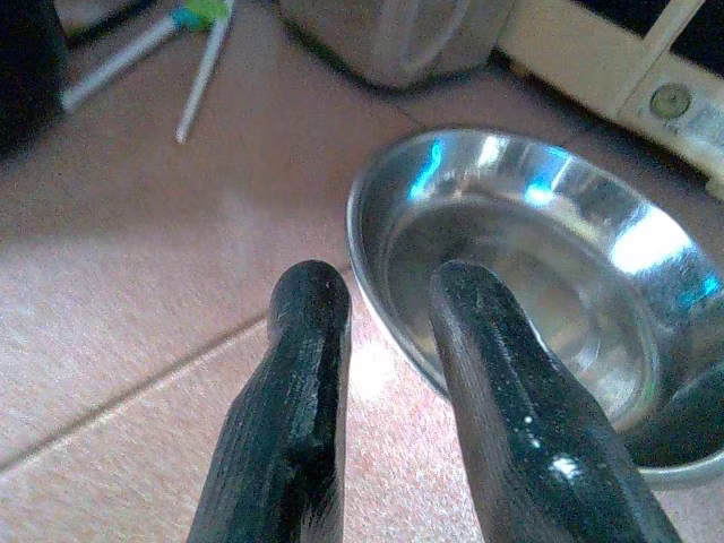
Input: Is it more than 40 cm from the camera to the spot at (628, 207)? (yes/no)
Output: no
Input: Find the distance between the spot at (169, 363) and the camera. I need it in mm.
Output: about 144 mm
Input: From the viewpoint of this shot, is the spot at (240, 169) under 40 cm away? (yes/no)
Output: yes
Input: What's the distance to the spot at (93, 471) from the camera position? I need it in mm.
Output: about 122 mm
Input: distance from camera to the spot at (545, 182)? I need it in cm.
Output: about 21.9 cm
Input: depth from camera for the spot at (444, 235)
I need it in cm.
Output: about 20.7 cm
